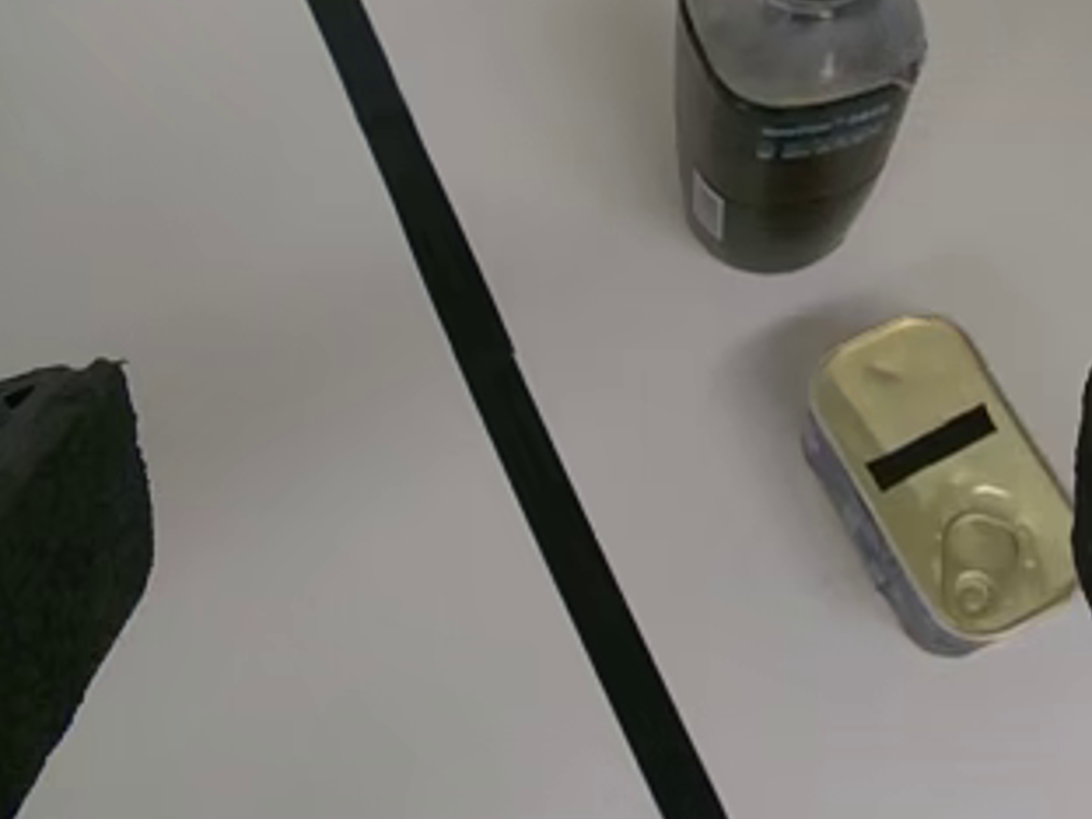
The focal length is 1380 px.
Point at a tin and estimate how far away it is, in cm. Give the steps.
Location: (890, 393)
Edges: (855, 338), (1023, 625)
Span in pixels = √((1023 − 855)² + (625 − 338)²) = 333 px
Actual span ≈ 10.0 cm
Distance = focal length × actual span / span in pixels = 1380 × 10.0 / 333 = 41.4 cm
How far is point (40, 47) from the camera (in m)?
0.52
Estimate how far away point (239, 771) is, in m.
0.42
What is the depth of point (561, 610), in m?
0.44
